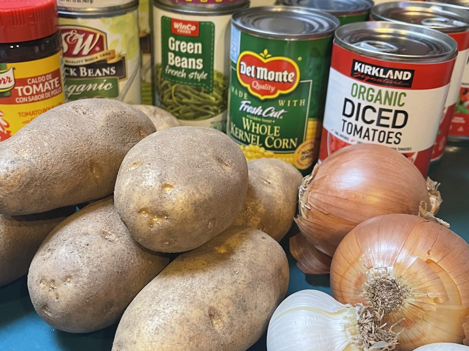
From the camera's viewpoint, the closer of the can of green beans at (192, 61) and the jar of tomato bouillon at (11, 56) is the jar of tomato bouillon.
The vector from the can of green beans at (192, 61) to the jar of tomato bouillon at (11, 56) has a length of 14 centimeters.
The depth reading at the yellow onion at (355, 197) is 47 centimeters.
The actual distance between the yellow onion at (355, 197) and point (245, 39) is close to 14 centimeters.
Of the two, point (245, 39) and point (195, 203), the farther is point (245, 39).
